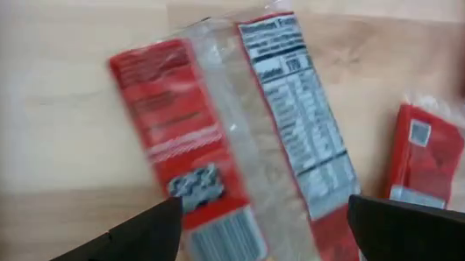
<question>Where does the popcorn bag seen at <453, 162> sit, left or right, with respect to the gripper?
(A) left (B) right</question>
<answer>(B)</answer>
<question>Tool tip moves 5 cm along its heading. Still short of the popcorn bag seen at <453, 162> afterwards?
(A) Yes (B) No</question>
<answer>(A)</answer>
